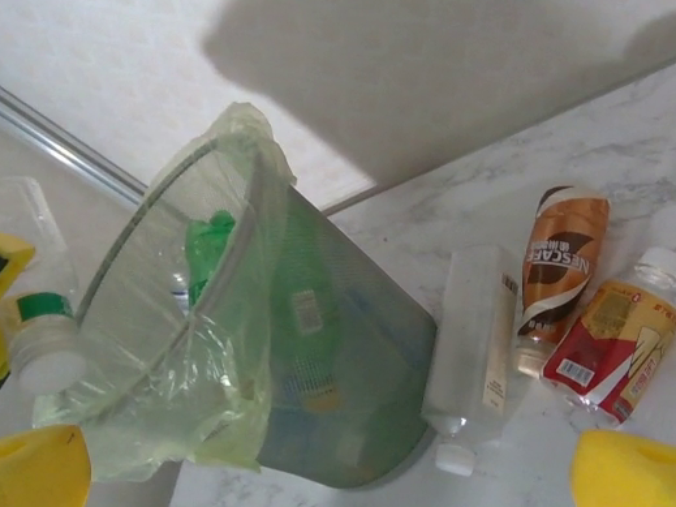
Query: Determine the axial distance between the fingertips and the bin seen at 327,391. Use a full sentence.
Result: Measured along the approach axis, the fingertips are short of the bin seen at 327,391 by 253 mm.
Query: How far are you from the red-labelled bottle seen at 620,348? Measure from the fingertips. Use a full sentence.
Result: Measured from the fingertips, the red-labelled bottle seen at 620,348 is 330 mm away.
Query: How far left or right should I steer the arm to line up with the bin seen at 327,391? Use a full sentence.
Result: Measured left/right from the fingertips, the bin seen at 327,391 sits 3 mm left.
